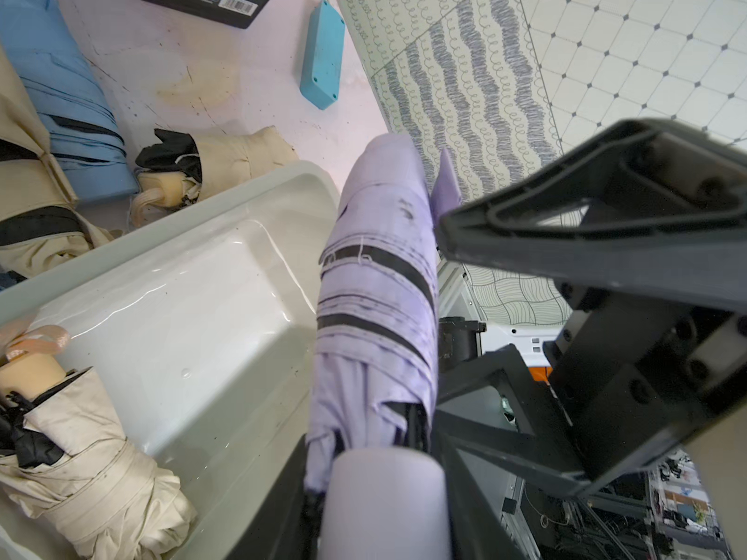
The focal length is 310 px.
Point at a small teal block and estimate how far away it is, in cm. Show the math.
Position in the image: (321, 65)
Edges: (305, 52), (341, 56)
Size in the image = √((341 − 305)² + (56 − 52)²) = 36 px
Real size ≈ 5.9 cm
Depth = focal length × real size ÷ size in the image = 310 × 5.9 ÷ 36 = 50.8 cm
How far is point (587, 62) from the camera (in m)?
0.48
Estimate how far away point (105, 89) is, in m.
0.29
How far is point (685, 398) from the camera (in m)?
0.10
